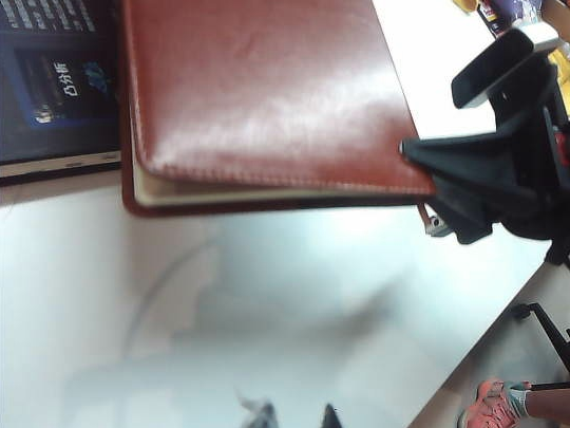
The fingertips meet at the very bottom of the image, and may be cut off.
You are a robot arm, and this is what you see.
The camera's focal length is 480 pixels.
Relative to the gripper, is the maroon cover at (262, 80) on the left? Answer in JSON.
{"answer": true}
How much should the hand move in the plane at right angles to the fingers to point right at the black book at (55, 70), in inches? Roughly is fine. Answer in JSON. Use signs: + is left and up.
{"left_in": 6, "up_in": 1}
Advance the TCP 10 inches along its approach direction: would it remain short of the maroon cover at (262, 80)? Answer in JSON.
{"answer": false}
